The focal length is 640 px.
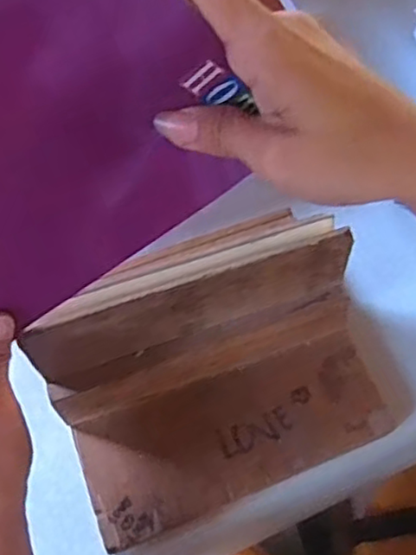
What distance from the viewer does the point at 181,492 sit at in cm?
43.4

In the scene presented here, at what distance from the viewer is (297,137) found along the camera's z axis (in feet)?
0.763

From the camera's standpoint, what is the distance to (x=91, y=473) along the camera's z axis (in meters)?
0.441

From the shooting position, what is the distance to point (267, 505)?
46.4 centimetres

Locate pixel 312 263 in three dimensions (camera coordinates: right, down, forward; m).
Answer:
(0.068, -0.009, 0.406)

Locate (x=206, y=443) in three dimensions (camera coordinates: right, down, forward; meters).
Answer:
(0.000, 0.113, 0.445)

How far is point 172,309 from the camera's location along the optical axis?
400 millimetres

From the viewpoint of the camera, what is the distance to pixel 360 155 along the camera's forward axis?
0.232 m

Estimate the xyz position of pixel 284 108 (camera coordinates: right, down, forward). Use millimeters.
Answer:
(29, -62, 232)

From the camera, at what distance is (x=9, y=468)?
1.131 ft

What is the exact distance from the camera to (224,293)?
0.395m

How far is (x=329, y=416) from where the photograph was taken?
439 millimetres
